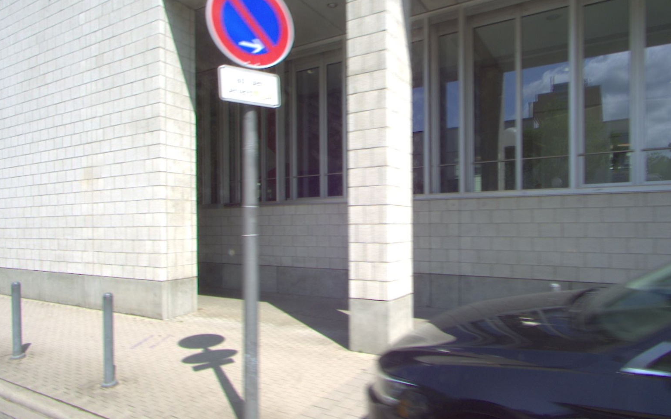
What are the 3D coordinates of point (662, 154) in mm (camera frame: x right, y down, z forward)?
(5047, -831, 6304)

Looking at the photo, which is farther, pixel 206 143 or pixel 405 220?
pixel 206 143

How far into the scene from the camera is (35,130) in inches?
346

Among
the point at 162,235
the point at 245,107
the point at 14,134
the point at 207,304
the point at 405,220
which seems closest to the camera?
the point at 245,107

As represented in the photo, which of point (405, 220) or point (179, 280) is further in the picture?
point (179, 280)

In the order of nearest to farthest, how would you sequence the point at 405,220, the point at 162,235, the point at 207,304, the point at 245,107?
the point at 245,107, the point at 405,220, the point at 162,235, the point at 207,304

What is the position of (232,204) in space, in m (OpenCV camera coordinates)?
(-2.22, -0.10, 9.47)

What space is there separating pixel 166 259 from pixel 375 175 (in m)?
3.77

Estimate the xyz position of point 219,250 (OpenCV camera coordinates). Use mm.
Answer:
(-2592, 887, 9700)

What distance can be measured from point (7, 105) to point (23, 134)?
37.4 inches

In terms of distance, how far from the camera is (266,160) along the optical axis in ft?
31.5

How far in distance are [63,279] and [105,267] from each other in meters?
1.38

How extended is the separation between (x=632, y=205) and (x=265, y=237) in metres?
6.43

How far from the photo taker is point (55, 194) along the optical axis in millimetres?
8356

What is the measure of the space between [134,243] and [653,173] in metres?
8.23

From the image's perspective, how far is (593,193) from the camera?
229 inches

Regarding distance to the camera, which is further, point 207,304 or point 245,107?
point 207,304

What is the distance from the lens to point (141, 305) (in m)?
6.82

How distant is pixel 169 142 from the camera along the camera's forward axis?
6757mm

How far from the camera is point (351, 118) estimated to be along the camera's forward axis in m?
4.82

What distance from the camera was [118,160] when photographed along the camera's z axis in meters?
7.25

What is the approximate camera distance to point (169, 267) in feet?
21.9

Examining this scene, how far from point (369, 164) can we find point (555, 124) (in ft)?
15.2
